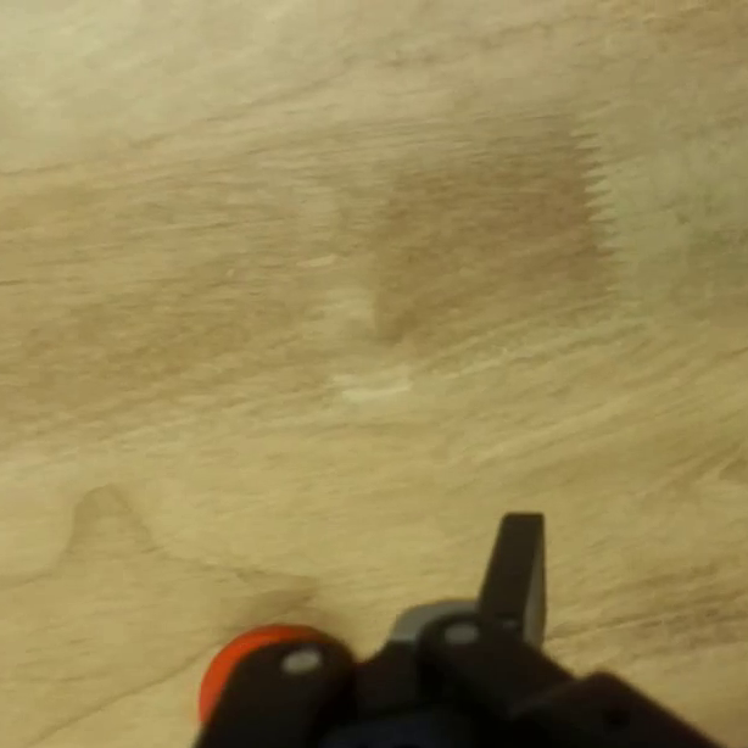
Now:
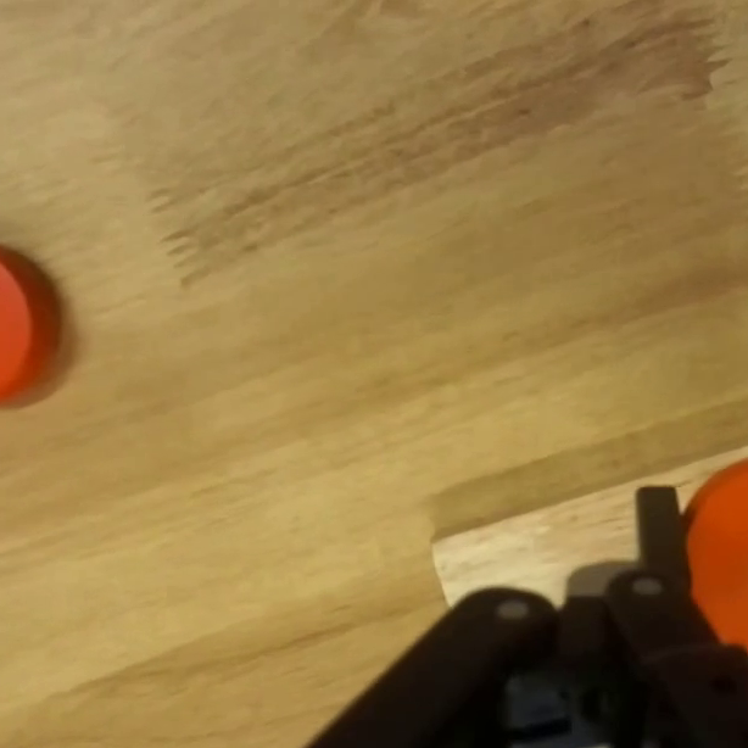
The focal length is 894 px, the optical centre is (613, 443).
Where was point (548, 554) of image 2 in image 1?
out of view
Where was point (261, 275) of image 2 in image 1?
hidden
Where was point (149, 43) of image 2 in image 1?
[495, 474]
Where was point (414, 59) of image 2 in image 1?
[746, 527]
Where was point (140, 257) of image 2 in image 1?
hidden
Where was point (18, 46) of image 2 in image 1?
[378, 461]
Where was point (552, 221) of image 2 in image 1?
out of view
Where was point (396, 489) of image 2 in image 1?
out of view
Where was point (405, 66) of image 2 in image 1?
[735, 532]
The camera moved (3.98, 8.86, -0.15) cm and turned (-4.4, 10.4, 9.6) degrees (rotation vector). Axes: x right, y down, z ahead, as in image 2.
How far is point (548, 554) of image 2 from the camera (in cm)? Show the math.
Same point in image 1: out of view, so can't triangulate
Depth: about 20.9 cm
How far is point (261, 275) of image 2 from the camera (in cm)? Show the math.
Same point in image 1: hidden, so can't triangulate
Depth: about 20.7 cm
